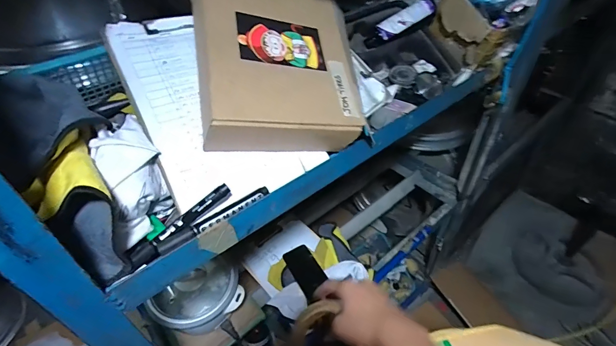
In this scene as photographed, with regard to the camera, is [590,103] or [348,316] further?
[590,103]

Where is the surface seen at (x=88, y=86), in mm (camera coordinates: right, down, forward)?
(-322, -127, 490)

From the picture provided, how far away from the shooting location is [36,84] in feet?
1.242

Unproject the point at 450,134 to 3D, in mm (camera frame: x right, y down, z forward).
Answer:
(641, -171, 1500)

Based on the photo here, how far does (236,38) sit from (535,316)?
6.538ft

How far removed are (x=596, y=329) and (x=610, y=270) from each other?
12.33 inches

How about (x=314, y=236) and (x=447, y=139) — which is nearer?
(x=314, y=236)

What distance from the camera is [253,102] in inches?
16.07

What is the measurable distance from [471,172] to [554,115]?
3.725 ft

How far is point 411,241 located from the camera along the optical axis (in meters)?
1.066

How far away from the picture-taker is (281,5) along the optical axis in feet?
1.594

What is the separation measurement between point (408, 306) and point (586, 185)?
4.388ft

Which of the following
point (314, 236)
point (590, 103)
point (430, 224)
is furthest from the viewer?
point (590, 103)

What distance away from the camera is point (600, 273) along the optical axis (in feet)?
5.334

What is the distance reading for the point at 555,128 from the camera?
1926mm

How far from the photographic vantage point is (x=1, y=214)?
0.778 feet

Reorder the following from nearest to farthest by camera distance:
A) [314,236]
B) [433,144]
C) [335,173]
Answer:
[335,173] < [314,236] < [433,144]

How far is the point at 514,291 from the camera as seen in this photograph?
1853 millimetres

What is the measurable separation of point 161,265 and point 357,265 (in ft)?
2.122

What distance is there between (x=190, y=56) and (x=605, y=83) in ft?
6.604

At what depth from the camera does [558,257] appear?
1.770 m

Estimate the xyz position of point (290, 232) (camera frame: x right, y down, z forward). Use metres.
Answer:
(-0.055, 0.189, 1.049)

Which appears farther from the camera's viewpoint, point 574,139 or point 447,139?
point 574,139
